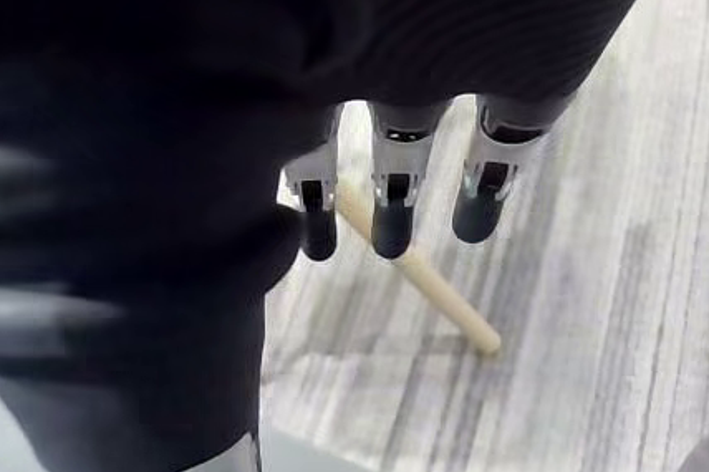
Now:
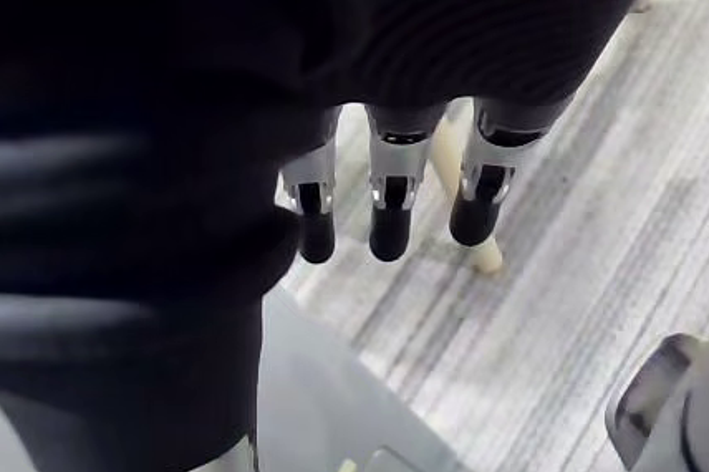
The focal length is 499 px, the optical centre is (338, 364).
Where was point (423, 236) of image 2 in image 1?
[421, 335]
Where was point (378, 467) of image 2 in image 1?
out of view
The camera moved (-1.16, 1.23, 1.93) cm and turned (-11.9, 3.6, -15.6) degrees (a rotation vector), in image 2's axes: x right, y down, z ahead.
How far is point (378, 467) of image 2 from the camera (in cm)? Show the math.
Same point in image 1: out of view, so can't triangulate
Depth by eye: about 33.5 cm
